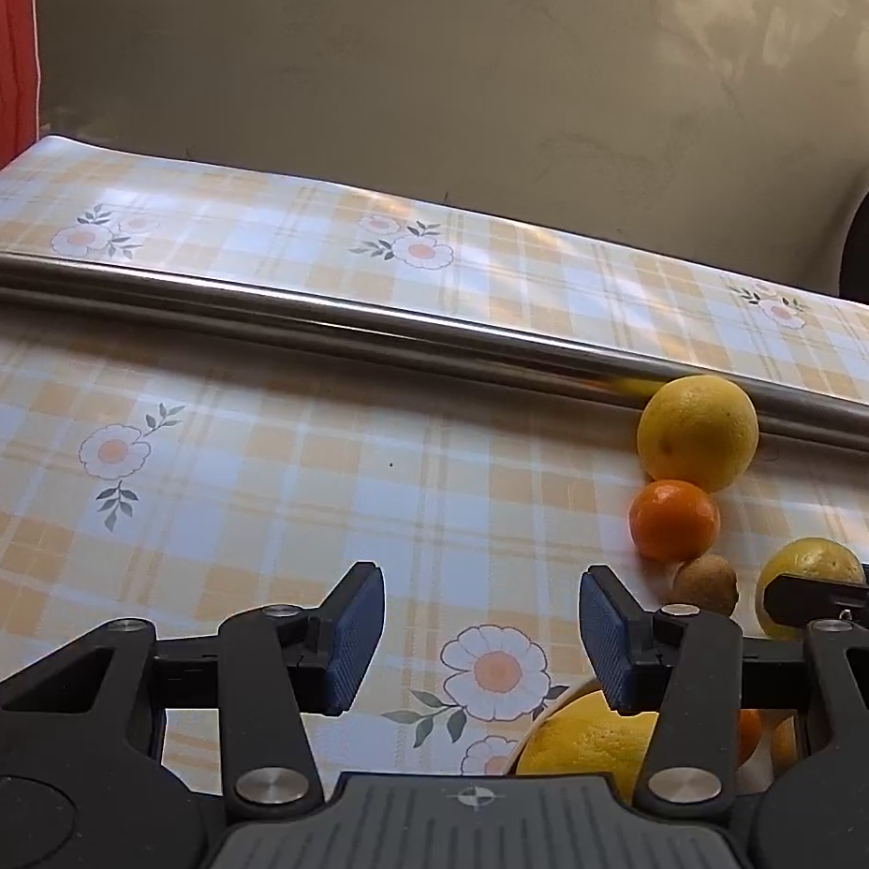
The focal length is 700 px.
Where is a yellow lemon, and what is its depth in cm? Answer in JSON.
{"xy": [696, 434], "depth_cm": 29.4}
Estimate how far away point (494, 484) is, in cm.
30.7
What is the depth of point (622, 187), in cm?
146.9
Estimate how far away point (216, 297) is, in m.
0.318
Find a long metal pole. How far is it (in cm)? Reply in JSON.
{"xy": [482, 353], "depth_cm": 33.7}
